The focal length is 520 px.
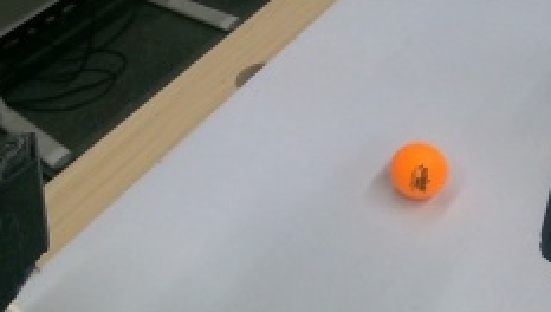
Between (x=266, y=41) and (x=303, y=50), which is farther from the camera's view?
(x=266, y=41)

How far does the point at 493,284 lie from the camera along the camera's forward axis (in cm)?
34.3

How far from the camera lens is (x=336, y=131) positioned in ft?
1.478

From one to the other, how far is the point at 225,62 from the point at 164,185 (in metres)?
0.193

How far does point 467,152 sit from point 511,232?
0.076m

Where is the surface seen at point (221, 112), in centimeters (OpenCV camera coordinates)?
(-5.3, -4.2, 49.2)

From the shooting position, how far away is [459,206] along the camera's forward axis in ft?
1.257

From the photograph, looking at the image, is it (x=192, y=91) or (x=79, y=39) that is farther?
(x=79, y=39)

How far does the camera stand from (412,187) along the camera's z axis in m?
0.370

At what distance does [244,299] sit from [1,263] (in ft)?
0.993

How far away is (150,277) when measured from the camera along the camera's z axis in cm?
38.4

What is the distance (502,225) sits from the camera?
0.369 meters

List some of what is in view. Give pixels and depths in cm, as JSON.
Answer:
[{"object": "small orange ball", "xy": [419, 173], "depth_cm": 36.5}]

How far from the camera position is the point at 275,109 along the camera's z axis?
481mm

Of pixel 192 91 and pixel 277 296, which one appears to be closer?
pixel 277 296

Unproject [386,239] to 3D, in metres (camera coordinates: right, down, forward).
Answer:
(0.078, 0.059, 0.375)

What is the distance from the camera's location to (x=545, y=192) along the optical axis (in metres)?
0.380

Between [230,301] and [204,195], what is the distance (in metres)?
0.099
